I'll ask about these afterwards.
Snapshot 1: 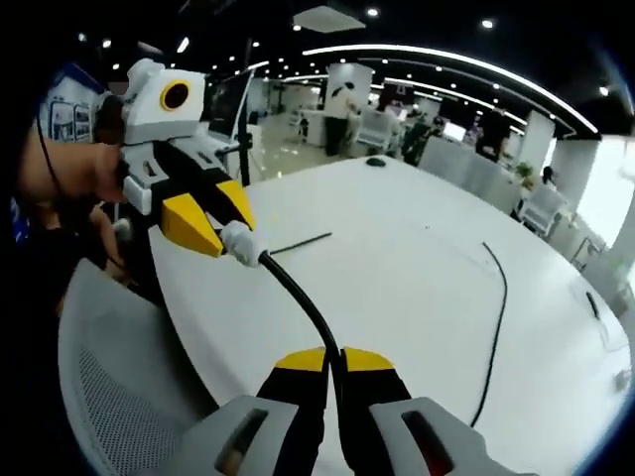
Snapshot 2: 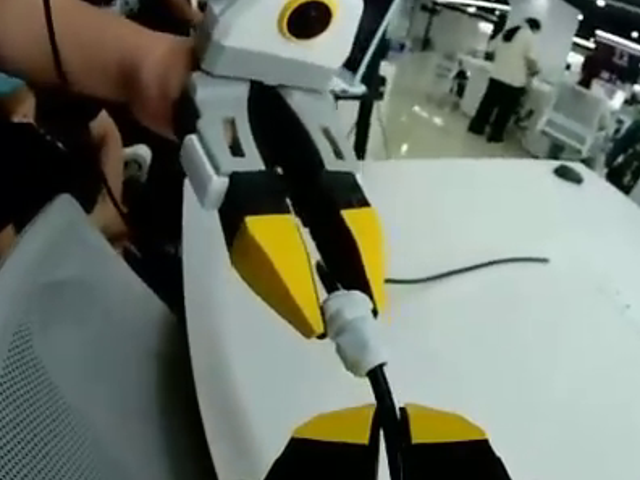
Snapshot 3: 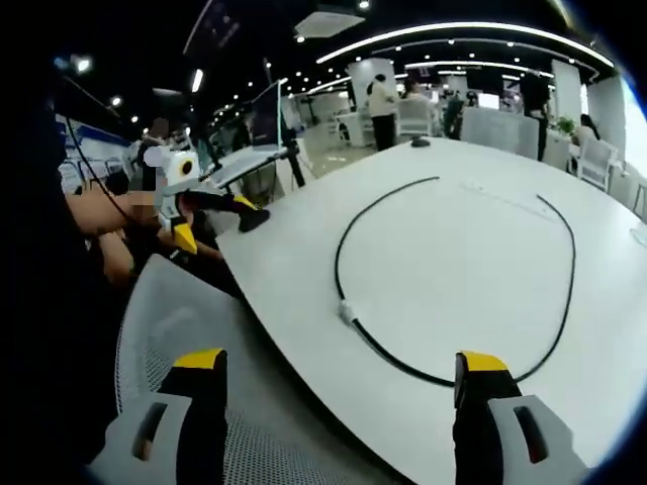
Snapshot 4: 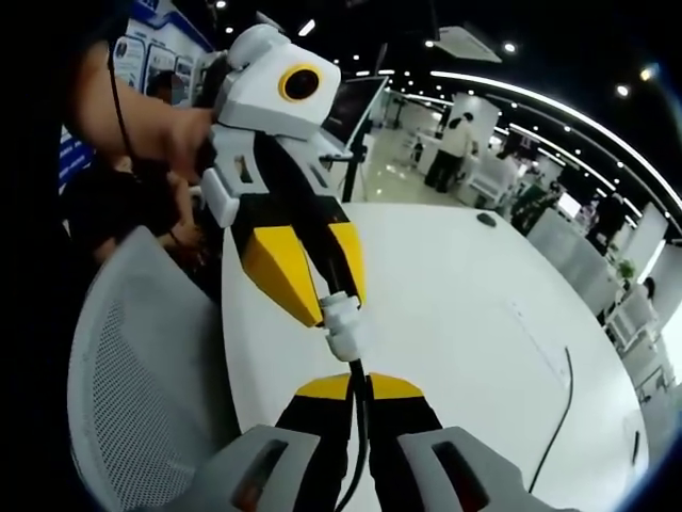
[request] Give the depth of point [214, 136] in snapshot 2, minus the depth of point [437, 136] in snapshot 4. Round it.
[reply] -428 cm
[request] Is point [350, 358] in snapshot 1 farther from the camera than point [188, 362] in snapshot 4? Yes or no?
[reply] No
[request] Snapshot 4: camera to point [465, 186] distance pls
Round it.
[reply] 305 cm
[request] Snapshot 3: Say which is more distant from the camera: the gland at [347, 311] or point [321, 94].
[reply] Point [321, 94]
